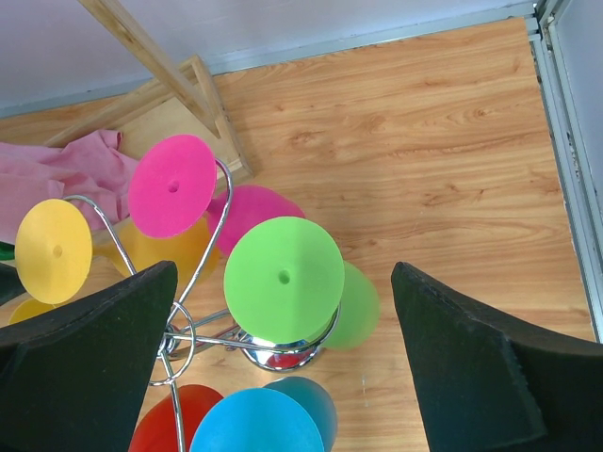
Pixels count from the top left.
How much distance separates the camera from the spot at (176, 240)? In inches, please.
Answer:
It's 14.0 inches away.
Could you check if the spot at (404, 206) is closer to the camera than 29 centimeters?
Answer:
Nope
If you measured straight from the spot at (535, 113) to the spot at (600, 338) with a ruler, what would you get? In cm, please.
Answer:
31.7 centimeters or so.
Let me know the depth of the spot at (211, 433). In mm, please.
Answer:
I'd say 201 millimeters.
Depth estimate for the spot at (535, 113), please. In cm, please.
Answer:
The depth is 52.9 centimeters.
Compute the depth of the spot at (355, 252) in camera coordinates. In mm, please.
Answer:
The spot at (355, 252) sits about 547 millimeters away.
